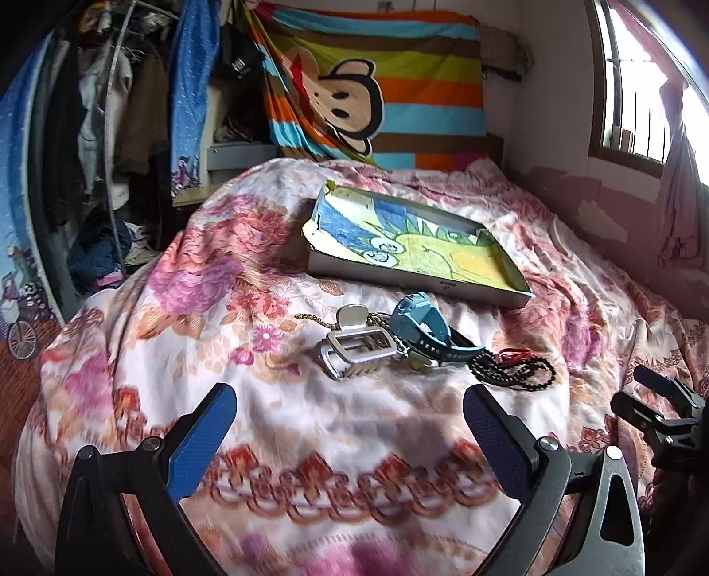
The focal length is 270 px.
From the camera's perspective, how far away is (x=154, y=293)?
22.9 centimetres

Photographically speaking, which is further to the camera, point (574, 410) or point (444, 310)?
point (444, 310)

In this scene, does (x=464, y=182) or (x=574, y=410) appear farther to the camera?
(x=464, y=182)

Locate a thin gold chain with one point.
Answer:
(310, 317)

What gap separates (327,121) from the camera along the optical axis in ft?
4.205

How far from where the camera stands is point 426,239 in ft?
1.540

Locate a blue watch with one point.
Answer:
(421, 328)

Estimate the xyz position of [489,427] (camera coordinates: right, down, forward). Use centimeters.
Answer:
(5.0, 4.3, 8.3)

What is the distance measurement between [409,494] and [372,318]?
18.6 centimetres

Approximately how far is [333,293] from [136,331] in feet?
0.697

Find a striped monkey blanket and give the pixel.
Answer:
[377,89]

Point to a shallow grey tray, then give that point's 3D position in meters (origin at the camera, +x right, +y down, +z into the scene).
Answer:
[510, 297], at (0.236, -0.017, 0.353)

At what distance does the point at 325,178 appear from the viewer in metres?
0.597

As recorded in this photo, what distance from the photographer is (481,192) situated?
4.280 ft

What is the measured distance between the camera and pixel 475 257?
18.20 inches

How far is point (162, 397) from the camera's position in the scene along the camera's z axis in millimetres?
161

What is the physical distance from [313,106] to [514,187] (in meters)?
1.250

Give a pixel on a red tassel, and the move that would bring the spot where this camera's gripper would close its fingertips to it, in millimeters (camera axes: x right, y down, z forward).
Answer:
[516, 354], offset (201, 20, 152)

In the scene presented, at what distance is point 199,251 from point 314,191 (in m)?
0.275

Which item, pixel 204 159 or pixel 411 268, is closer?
pixel 411 268

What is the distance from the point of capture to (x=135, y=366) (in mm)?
164

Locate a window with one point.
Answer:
(634, 93)

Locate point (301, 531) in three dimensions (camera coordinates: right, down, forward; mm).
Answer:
(-27, 122, 111)
